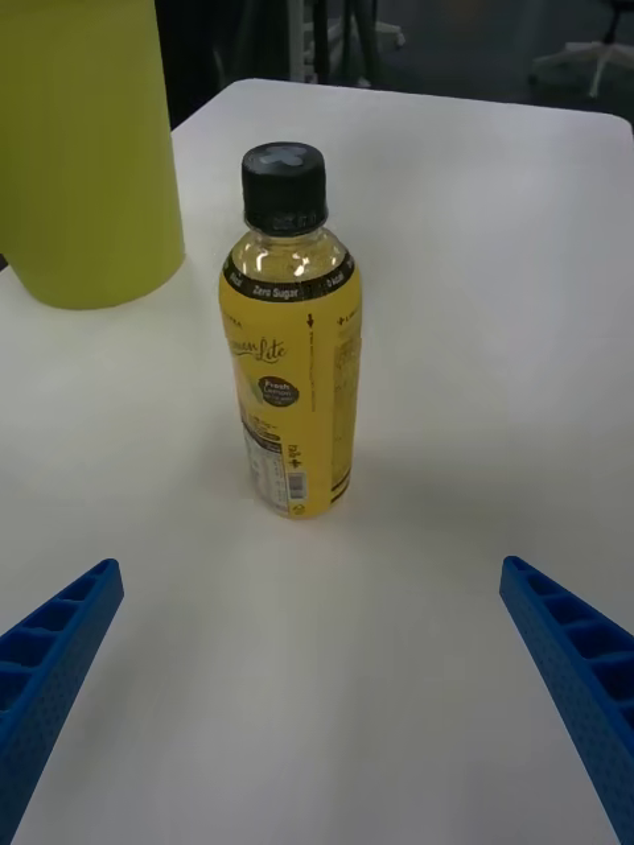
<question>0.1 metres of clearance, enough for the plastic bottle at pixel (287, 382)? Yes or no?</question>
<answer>Yes</answer>
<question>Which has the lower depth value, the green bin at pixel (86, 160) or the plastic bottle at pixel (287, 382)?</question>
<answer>The plastic bottle is nearer the lens.</answer>
